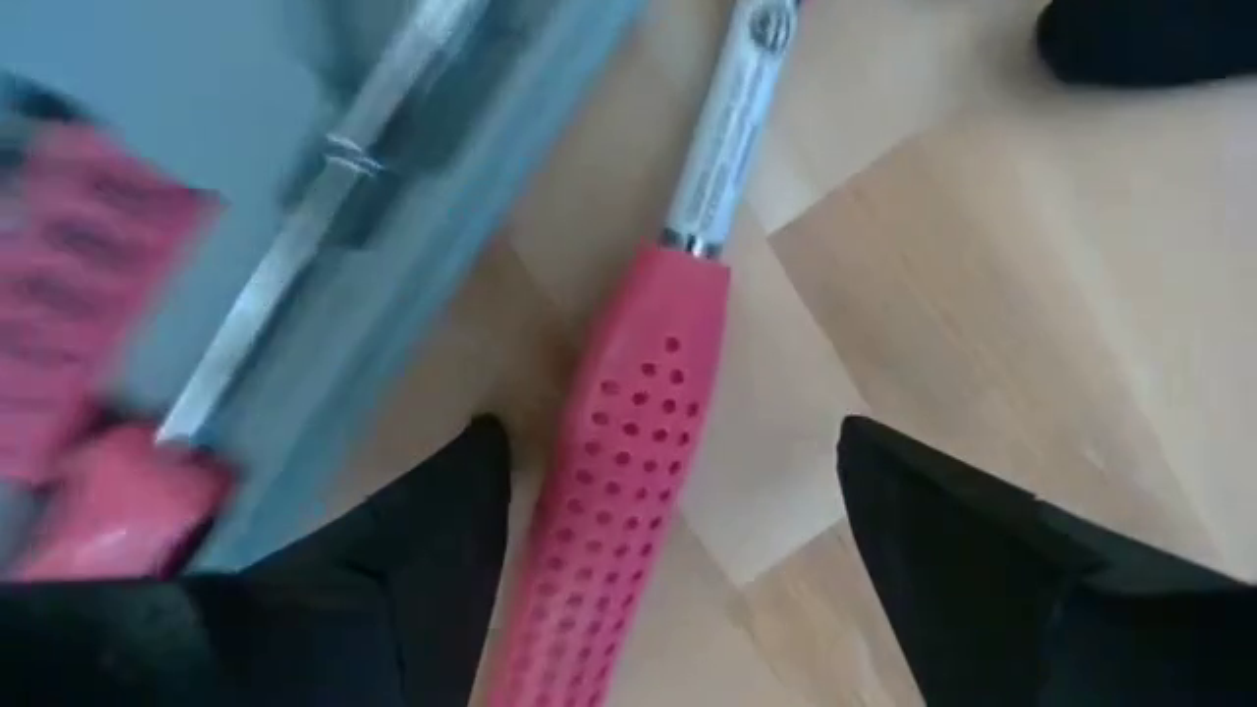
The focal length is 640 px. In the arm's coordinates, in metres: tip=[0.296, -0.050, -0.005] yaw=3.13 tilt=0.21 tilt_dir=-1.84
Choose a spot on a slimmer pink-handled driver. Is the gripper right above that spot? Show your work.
Slimmer pink-handled driver: at (639, 401)
Where the gripper would land: (689, 463)
Offset right in the picture ~ -0.009 m
Offset up in the picture ~ 0.011 m
Picture right, in the arm's axes = (cos(yaw), sin(yaw)) = (cos(3.13), sin(3.13)) = (-1.000, 0.012)
Picture up, in the arm's axes = (-sin(yaw), cos(yaw)) = (-0.012, -1.000)
Move = offset right * picture right + offset up * picture up = -0.009 * (-1.000, 0.012) + 0.011 * (-0.012, -1.000) = (0.009, -0.011) m
Target = tip + move = (0.296, -0.050) + (0.009, -0.011) = (0.305, -0.061) m
Distance to move = sqrt(0.009**2 + (-0.011)**2) = 0.014 m
Lined up (within 0.02 m)? 0.014 < 0.02, so yes
